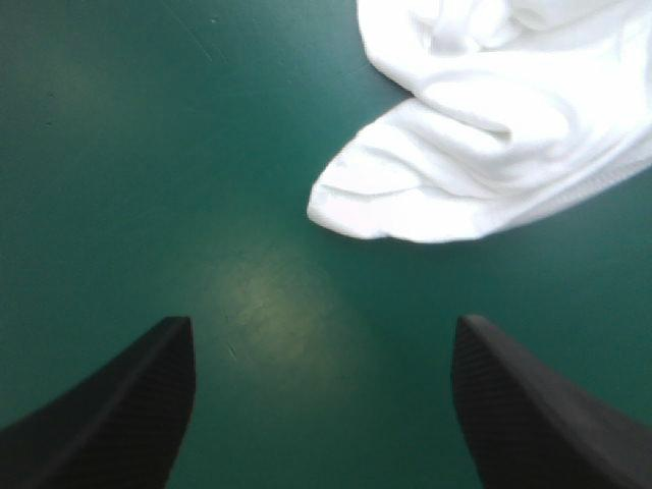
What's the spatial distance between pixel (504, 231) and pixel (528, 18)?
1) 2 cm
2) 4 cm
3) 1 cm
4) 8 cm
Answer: 4) 8 cm
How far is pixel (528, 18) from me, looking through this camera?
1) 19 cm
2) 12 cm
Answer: 1) 19 cm
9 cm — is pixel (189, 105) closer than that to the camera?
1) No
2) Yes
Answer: 1) No
